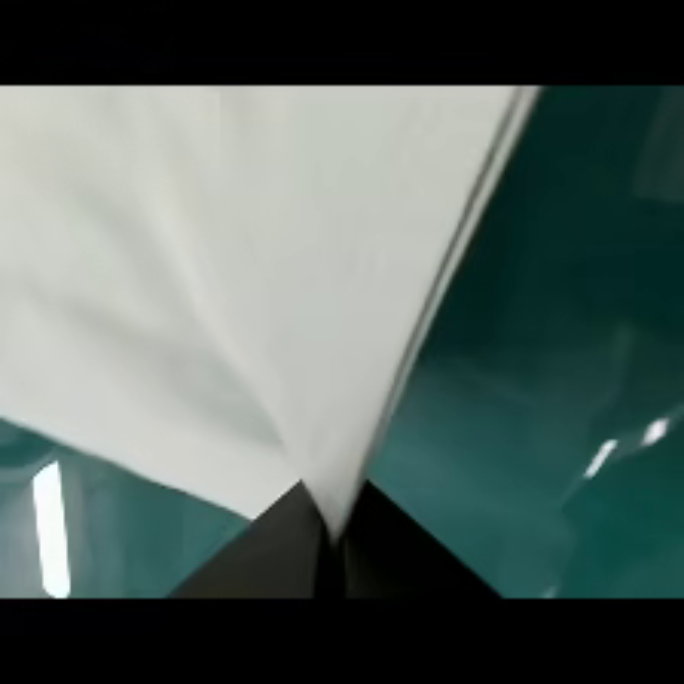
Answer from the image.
The estimated depth of the surface at (349, 499) from the camera is fourteen centimetres.
Seen from the camera, the surface at (358, 563) lies at a depth of twelve centimetres.
